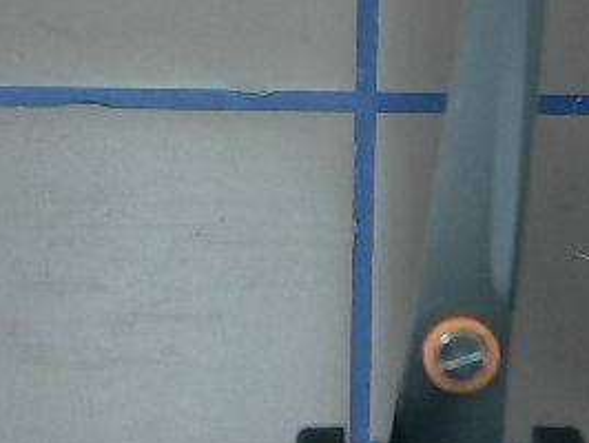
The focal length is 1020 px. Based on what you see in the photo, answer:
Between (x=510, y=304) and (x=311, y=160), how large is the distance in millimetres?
349

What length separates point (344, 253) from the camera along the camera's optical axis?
49.5cm

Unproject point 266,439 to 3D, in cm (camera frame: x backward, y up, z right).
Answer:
(-51.6, -10.6, -1.3)

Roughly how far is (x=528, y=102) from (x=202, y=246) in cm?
37.0

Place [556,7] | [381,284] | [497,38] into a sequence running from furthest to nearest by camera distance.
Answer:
[381,284] → [556,7] → [497,38]

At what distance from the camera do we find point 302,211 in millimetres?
493

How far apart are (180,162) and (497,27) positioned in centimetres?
36.6

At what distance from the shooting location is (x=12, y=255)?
1.669 feet

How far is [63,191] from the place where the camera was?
0.501 m

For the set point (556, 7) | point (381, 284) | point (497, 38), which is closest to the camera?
point (497, 38)

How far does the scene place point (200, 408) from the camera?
51.6 centimetres

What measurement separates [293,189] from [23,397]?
0.169m

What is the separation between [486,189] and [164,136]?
0.364 metres

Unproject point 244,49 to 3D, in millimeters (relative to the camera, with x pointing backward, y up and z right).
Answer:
(-480, 81, -24)

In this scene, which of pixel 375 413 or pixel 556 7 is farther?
pixel 375 413

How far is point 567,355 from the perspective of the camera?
19.51 inches

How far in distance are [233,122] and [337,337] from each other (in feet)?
0.379

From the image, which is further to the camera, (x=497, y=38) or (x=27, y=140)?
(x=27, y=140)

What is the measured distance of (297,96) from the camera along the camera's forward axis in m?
0.482

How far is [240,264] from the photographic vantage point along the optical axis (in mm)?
500

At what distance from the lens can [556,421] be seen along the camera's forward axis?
502mm

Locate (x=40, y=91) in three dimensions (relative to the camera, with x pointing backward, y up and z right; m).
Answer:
(-0.492, 0.062, -0.120)

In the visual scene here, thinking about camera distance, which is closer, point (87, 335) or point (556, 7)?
point (556, 7)
